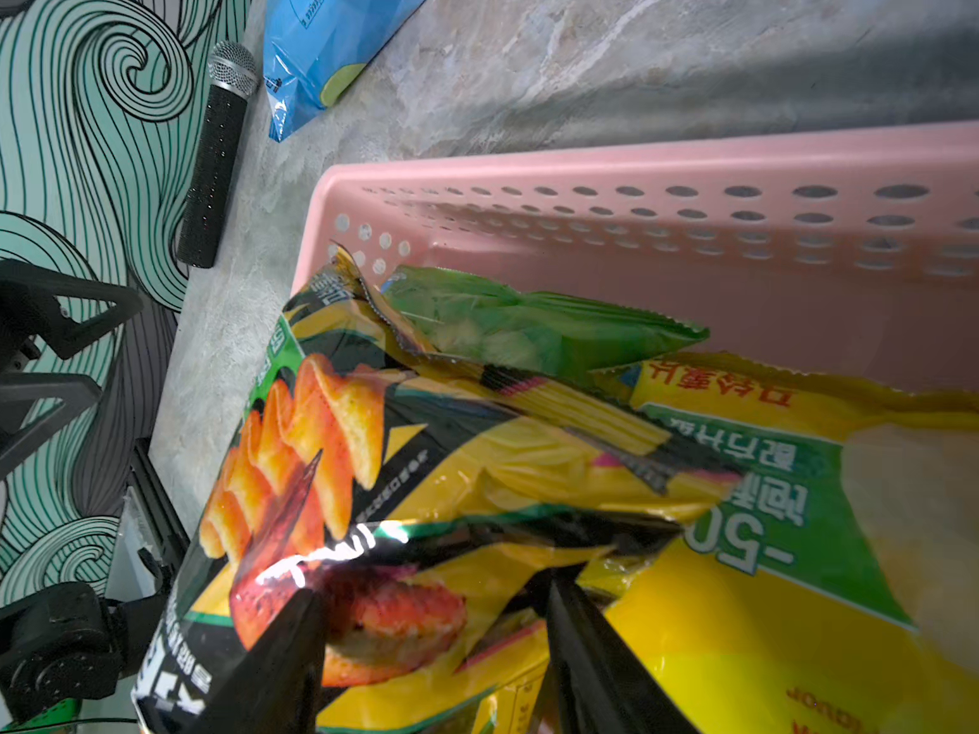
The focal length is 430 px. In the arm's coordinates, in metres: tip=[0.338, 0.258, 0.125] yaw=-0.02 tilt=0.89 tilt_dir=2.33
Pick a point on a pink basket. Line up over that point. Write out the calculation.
Pink basket: at (836, 246)
Going straight down, the gripper lands at: (430, 609)
Offset right in the image ~ 0.076 m
Offset up in the image ~ 0.089 m
Image right, in the arm's axes = (cos(yaw), sin(yaw)) = (cos(-0.02), sin(-0.02)) = (1.000, -0.020)
Image up, in the arm's axes = (-sin(yaw), cos(yaw)) = (0.020, 1.000)
Move = offset right * image right + offset up * image up = 0.076 * (1.000, -0.020) + 0.089 * (0.020, 1.000) = (0.078, 0.087) m
Goal = tip + move = (0.338, 0.258) + (0.078, 0.087) = (0.416, 0.345) m
Length of the move = sqrt(0.078**2 + 0.087**2) = 0.117 m
Lined up before the move (within 0.02 m)? 0.117 >= 0.02, so no
